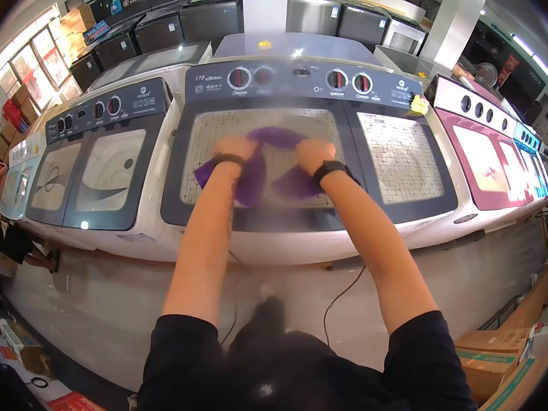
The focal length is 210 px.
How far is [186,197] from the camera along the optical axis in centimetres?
47.6

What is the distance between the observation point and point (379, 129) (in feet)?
1.839

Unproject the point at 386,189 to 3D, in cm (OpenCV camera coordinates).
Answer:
(29.4, -4.1, 49.4)

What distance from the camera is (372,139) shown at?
0.549 metres

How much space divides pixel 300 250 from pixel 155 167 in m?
0.934

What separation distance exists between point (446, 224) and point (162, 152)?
1.029m

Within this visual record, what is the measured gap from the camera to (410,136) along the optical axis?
1.835ft

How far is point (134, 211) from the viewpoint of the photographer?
46.2 cm

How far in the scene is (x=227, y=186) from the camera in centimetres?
33.9

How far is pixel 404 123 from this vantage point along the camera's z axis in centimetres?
57.5

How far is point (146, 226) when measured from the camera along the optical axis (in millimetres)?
536

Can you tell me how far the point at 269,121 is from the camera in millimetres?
559

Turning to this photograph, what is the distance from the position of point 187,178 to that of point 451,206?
0.791 m

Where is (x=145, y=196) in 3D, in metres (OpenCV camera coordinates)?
(-0.360, -0.024, 0.512)

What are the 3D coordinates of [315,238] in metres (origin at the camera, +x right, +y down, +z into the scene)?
(0.243, 0.190, 1.202)
